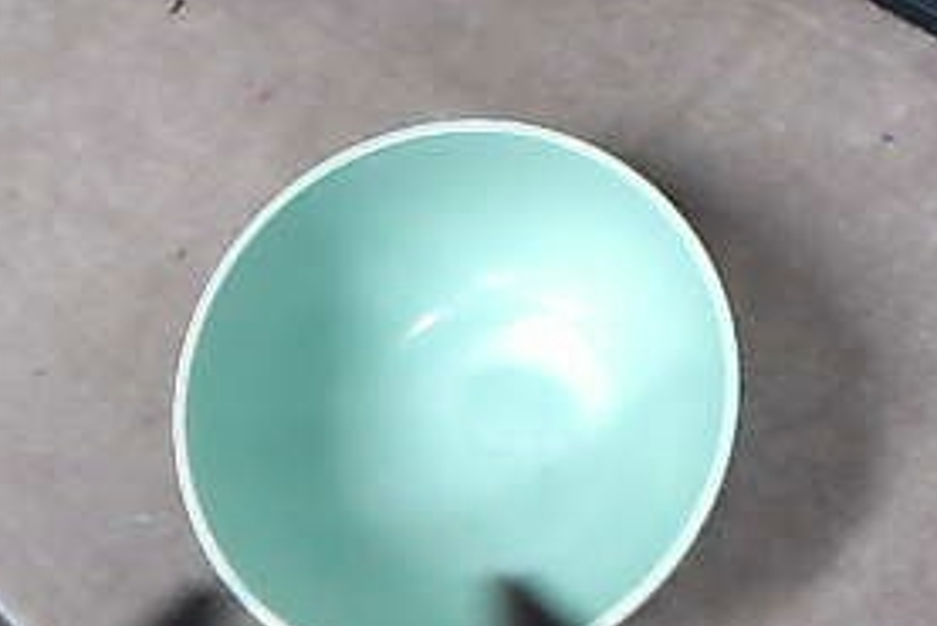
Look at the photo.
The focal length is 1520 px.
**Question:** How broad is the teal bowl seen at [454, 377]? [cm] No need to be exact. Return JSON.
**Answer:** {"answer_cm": 12}

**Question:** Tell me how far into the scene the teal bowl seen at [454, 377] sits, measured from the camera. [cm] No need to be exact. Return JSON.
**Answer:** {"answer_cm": 37}

